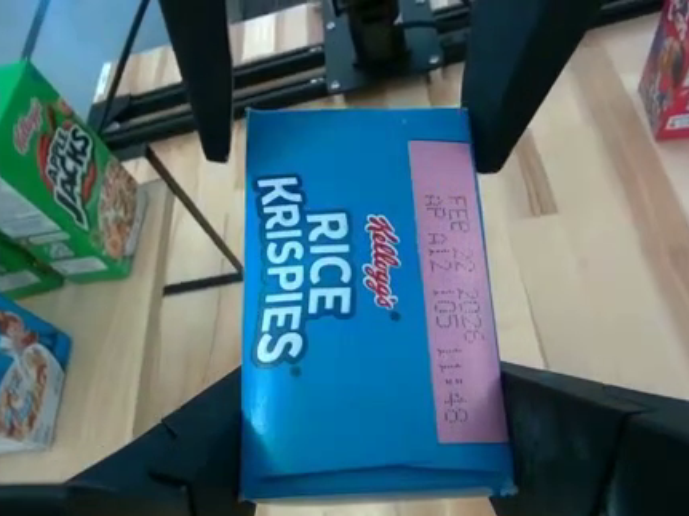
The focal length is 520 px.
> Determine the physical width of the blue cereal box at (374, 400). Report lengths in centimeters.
Close to 4.2 centimeters.
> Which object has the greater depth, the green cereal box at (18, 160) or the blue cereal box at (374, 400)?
The green cereal box, I'd say.
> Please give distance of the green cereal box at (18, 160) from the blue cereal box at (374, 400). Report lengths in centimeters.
Approximately 25.7 centimeters.
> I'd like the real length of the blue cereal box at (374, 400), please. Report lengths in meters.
It's 0.070 meters long.
